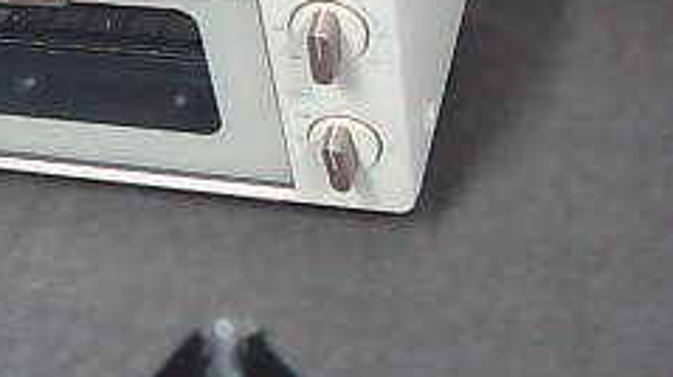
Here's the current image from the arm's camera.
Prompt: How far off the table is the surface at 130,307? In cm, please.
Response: Roughly 0 centimetres

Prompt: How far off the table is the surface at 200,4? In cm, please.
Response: Roughly 16 centimetres

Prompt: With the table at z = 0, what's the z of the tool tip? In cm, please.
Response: Roughly 43 centimetres

